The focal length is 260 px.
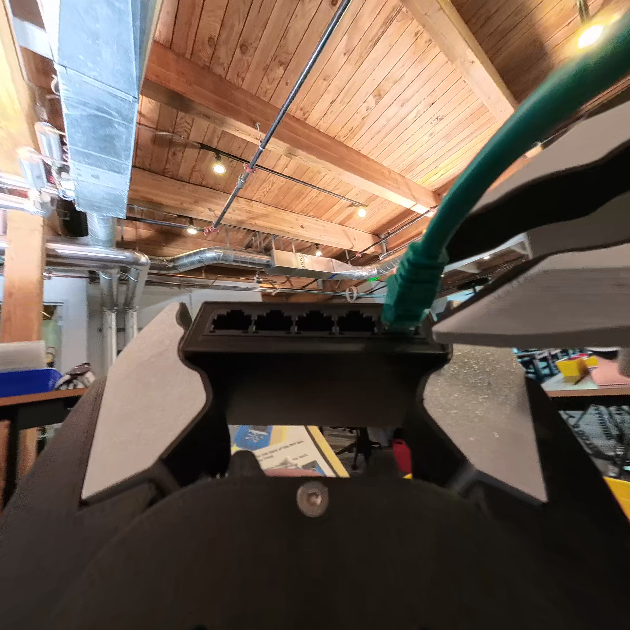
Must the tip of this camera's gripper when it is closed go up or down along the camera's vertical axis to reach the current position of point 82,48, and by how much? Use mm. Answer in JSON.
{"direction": "up", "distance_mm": 1146}

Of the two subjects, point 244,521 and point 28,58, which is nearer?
point 244,521

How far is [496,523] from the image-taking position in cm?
4.8

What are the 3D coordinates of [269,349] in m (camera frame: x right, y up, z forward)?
(-0.014, -0.011, 0.082)

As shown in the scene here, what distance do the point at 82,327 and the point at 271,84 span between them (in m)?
3.32

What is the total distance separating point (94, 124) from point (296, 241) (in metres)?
3.41

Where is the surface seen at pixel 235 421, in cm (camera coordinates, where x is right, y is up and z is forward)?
(-3.2, -4.3, 10.7)

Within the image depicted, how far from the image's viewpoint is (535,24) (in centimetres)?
210.8

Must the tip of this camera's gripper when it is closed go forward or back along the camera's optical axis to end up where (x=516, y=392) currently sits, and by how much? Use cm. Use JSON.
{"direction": "back", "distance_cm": 6.8}

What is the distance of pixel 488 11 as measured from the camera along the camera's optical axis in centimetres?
197.9

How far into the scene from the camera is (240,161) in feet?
9.49

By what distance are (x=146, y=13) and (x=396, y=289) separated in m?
1.73

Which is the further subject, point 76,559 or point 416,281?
point 416,281

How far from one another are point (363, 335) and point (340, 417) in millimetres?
39

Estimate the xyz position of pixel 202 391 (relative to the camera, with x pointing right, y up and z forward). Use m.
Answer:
(-0.032, -0.022, 0.075)

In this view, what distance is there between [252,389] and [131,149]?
2.18m

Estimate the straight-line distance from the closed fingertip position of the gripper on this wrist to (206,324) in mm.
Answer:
66

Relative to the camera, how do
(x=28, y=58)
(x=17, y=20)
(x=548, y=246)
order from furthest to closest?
(x=28, y=58)
(x=17, y=20)
(x=548, y=246)

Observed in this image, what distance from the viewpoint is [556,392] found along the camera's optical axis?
4.594 feet

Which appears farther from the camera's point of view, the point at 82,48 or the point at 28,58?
the point at 28,58

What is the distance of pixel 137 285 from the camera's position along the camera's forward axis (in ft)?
10.41

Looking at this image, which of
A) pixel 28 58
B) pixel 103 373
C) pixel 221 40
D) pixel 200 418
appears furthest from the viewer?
pixel 103 373

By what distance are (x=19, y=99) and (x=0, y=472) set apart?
227.4 cm

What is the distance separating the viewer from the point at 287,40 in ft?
6.36

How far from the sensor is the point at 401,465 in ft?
8.42

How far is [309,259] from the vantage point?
13.709ft

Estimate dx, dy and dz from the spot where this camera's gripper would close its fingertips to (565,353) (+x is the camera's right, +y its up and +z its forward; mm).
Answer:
(3420, -538, 3471)
